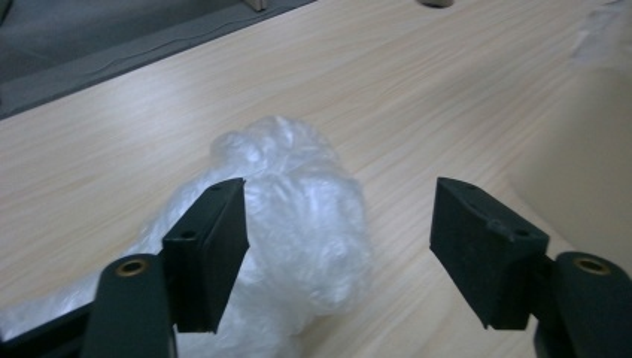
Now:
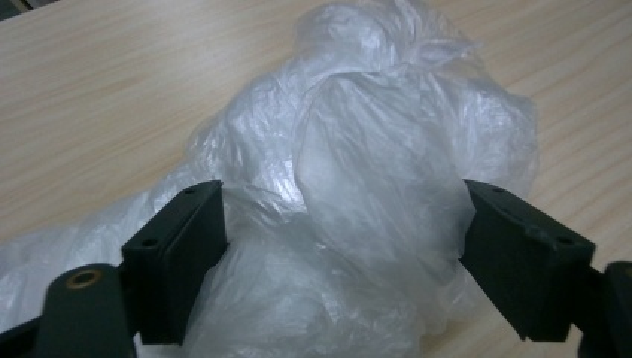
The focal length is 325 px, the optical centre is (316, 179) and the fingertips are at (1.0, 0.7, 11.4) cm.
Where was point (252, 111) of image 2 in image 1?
[181, 206]
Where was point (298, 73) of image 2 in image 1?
[210, 180]
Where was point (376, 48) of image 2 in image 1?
[256, 161]
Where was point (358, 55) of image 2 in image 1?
[246, 166]
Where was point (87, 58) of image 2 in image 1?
[55, 160]
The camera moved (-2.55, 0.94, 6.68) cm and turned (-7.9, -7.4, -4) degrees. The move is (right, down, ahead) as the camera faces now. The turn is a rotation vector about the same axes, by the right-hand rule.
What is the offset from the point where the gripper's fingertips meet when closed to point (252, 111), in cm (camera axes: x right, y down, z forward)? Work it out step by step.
In image 1: (181, 206)
Lens distortion: small
Corrected for the turn = (181, 206) rotated by (7.9, 7.4, 4) degrees = (228, 153)
Parallax in y = 153 - 111 = 42 px
Pixels from centre = 153 - 179 = -26 px
Depth = (focal length * move down - pixels from centre * move ahead) / parallax = (325 * 0.94 - (-26) * 6.68) / 42 = (305.5 - (-173.68)) / 42 = 479.18 / 42 = 11.4 cm
Right of the camera = (x - centre x) * depth / focal length = (252 - 316) * 11.4 / 325 = -2.2 cm
Down from the camera = (y - centre y) * depth / focal length = (111 - 179) * 11.4 / 325 = -2.4 cm
Offset = (right, down, depth) - fingertips = (-2.2, -2.4, 11.4) - (1.0, 0.7, 11.4) = (-3.2, -3.1, 0.0) cm
Between the fingers? no
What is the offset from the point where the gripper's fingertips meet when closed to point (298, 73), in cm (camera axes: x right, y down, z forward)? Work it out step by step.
In image 1: (210, 180)
Lens distortion: small
Corrected for the turn = (210, 180) rotated by (7.9, 7.4, 4) degrees = (256, 130)
Parallax in y = 130 - 73 = 57 px
Pixels from centre = 130 - 179 = -49 px
Depth = (focal length * move down - pixels from centre * move ahead) / parallax = (325 * 0.94 - (-49) * 6.68) / 57 = (305.5 - (-327.32)) / 57 = 632.82 / 57 = 11.1 cm
Right of the camera = (x - centre x) * depth / focal length = (298 - 316) * 11.1 / 325 = -0.6 cm
Down from the camera = (y - centre y) * depth / focal length = (73 - 179) * 11.1 / 325 = -3.6 cm
Offset = (right, down, depth) - fingertips = (-0.6, -3.6, 11.1) - (1.0, 0.7, 11.4) = (-1.6, -4.3, -0.3) cm
Between the fingers? no
